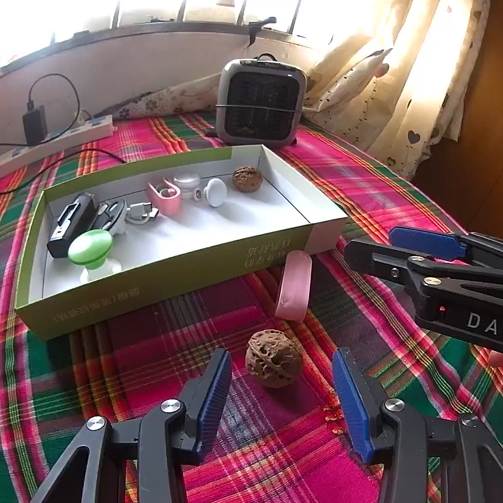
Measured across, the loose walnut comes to 2.9 centimeters.
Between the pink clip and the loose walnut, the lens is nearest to the loose walnut.
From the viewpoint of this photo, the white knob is 21.6 centimeters away.
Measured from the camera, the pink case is 16.2 centimeters away.
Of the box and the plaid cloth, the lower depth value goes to the plaid cloth.
